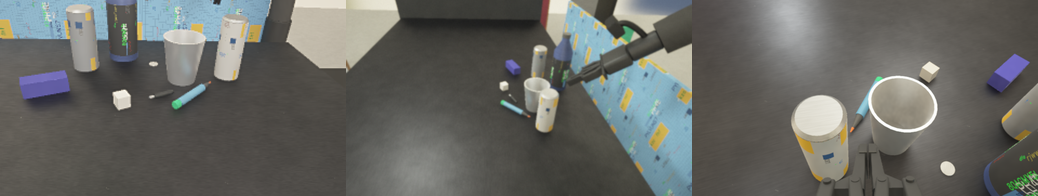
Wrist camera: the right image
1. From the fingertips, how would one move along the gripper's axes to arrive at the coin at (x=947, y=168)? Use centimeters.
right by 11.7, down by 8.5 and forward by 13.4
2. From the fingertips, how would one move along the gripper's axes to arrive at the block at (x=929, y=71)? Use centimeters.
right by 11.5, up by 4.5 and forward by 24.9
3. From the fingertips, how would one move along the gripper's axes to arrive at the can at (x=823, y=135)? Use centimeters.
left by 4.0, up by 0.6 and forward by 2.7
